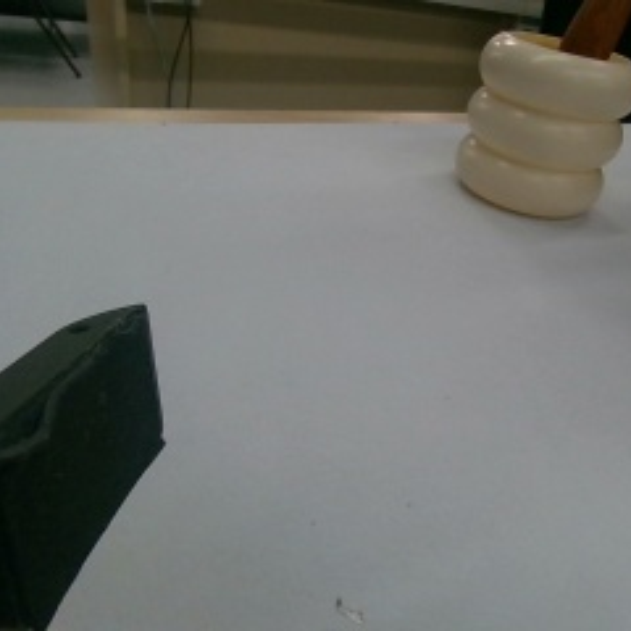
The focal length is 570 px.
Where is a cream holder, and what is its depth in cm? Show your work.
Pixel: (553, 98)
Edges: (523, 210), (567, 53)
Apparent span = sqrt((567 - 523)^2 + (210 - 53)^2) = 163 px
True span ≈ 9.5 cm
Distance from the camera = focal length * true span / apparent span = 570 * 9.5 / 163 = 33.2 cm
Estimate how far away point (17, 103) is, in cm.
242.9
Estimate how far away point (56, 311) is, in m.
0.217
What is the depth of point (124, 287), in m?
0.238
